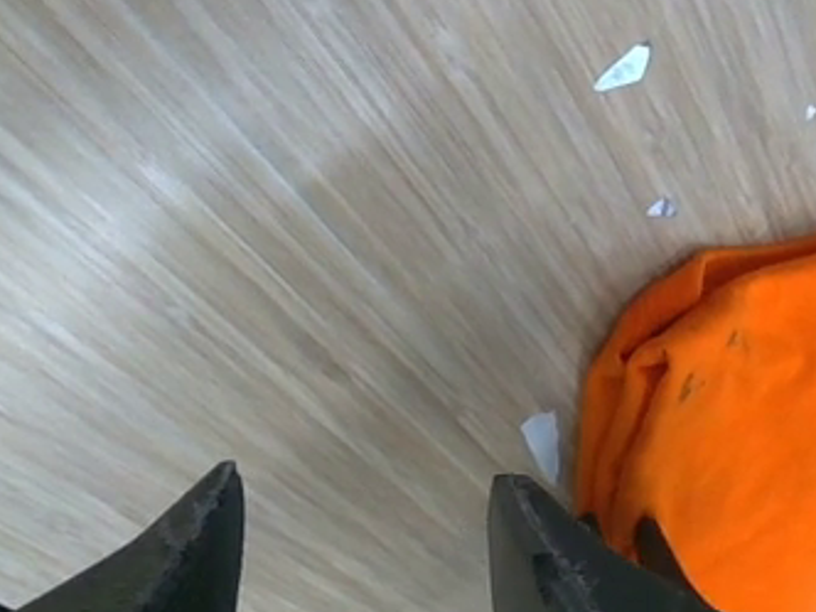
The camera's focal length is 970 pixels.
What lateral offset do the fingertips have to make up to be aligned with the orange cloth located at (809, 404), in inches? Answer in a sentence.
The left/right displacement of the orange cloth located at (809, 404) relative to the tool tip is 6 in to the right.
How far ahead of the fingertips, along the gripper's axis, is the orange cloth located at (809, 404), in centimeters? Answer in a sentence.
In the gripper's forward direction, the gap from the tips to the orange cloth located at (809, 404) measures 12 cm.
